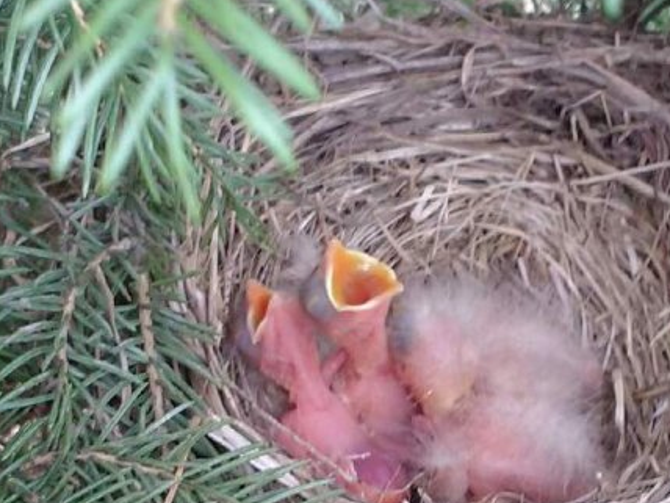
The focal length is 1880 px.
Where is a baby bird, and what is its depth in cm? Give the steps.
Pixel: (497, 394)
Endpoints: (426, 282), (567, 502)
Size in the image = √((567 − 426)² + (502 − 282)²) = 261 px
Actual size ≈ 4.5 cm
Depth = focal length × actual size ÷ size in the image = 1880 × 4.5 ÷ 261 = 32.4 cm
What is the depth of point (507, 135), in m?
0.33
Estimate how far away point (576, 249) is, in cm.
33.4
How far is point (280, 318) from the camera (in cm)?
30.0
